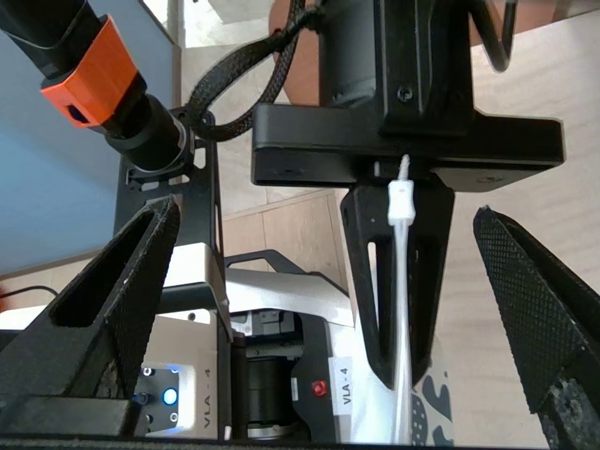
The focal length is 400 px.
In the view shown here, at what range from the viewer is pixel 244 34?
5.452 ft

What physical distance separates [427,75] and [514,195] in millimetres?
172

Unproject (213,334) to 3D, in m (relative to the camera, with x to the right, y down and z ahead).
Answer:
(-0.105, 0.132, 0.487)

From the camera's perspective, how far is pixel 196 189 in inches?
22.09

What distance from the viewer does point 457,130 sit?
0.458 ft

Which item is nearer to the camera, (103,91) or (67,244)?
(103,91)

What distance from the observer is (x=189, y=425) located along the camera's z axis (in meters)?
0.415

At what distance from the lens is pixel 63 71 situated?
1.243 ft

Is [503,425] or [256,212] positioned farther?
[256,212]

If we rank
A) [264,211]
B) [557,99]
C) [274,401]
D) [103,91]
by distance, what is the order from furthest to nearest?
[264,211]
[274,401]
[103,91]
[557,99]

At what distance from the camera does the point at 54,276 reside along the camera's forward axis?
1.516 metres

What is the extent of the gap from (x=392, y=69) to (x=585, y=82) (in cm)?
22.8

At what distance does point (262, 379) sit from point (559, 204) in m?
0.724

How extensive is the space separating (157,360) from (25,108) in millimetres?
741

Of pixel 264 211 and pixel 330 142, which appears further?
pixel 264 211

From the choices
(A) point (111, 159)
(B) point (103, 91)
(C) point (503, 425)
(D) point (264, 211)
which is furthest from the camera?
(D) point (264, 211)

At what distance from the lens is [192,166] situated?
0.576 metres

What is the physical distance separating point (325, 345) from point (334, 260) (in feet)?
1.276

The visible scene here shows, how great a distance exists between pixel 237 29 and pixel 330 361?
1451mm

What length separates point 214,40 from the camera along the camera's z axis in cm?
171.4

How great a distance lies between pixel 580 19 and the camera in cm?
29.8

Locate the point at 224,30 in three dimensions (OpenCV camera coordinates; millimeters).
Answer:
(-323, -835, 1717)

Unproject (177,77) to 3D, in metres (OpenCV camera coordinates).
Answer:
(-0.511, -0.613, 1.667)
